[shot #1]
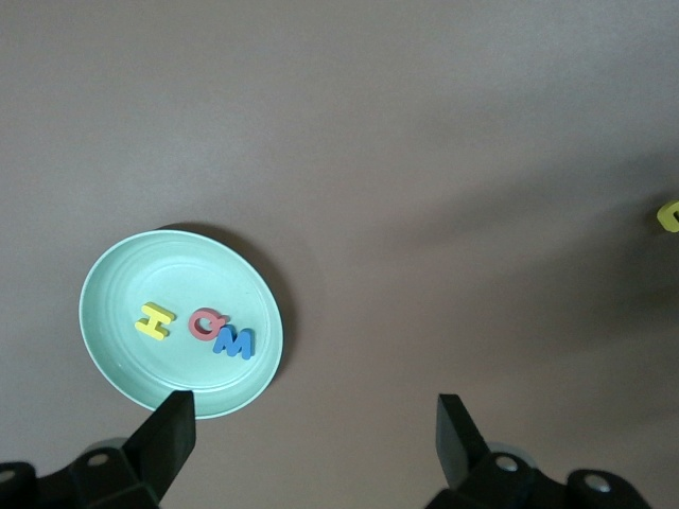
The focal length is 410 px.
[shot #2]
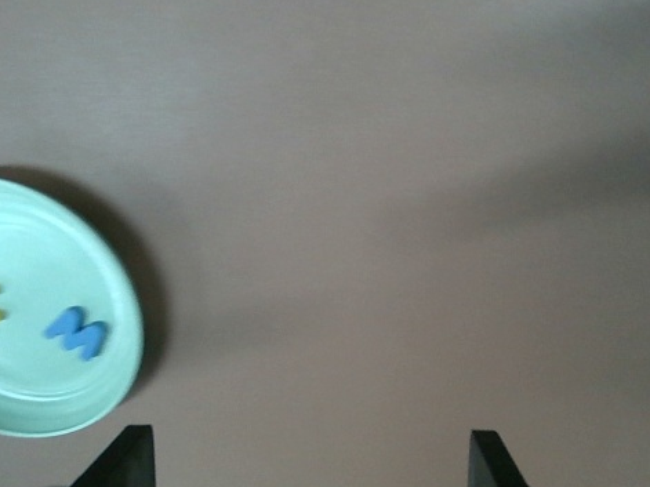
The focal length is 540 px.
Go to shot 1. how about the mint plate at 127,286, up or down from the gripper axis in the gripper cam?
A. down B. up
B
